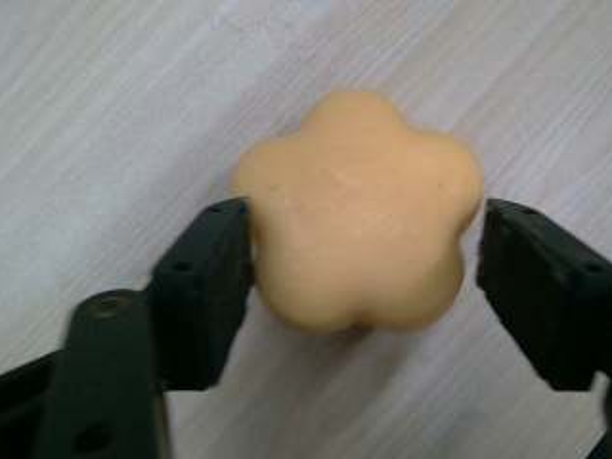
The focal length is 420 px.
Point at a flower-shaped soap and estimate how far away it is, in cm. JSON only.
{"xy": [331, 236], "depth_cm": 8.9}
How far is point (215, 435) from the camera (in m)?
0.125
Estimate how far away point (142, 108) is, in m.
0.130
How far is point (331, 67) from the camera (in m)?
0.137
